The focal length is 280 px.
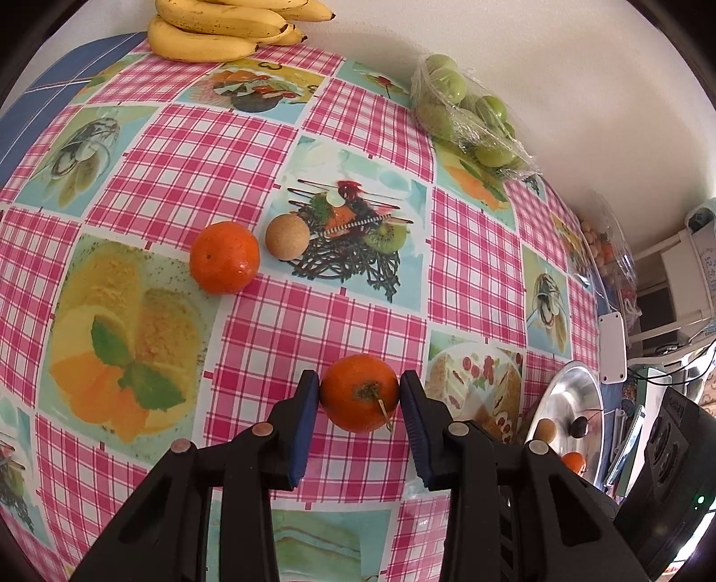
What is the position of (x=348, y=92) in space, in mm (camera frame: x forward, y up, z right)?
(224, 226, -8)

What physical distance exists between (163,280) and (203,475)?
0.110 m

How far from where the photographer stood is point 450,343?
0.188 meters

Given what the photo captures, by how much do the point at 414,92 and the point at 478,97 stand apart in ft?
0.263

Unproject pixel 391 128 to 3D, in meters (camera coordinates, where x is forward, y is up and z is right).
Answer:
(0.229, 0.178, 0.034)

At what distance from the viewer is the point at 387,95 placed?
0.250 m

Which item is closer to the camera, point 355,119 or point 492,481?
point 492,481

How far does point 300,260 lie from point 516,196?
30.3 centimetres

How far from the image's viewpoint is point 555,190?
1.225 ft

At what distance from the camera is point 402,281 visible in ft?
0.607

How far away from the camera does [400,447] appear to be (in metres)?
0.156

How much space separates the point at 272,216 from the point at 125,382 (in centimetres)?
13.2

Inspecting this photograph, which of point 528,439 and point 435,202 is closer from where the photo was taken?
point 528,439

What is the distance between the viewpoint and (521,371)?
0.215m

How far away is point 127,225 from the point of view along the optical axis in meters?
0.119

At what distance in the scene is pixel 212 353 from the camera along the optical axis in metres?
0.128

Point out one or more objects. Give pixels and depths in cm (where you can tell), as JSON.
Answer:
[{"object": "tangerine", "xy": [359, 393], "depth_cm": 10.9}, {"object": "plain white wall", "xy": [581, 80]}]

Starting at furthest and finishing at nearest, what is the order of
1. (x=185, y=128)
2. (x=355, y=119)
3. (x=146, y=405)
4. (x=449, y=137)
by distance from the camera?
(x=449, y=137) → (x=355, y=119) → (x=185, y=128) → (x=146, y=405)
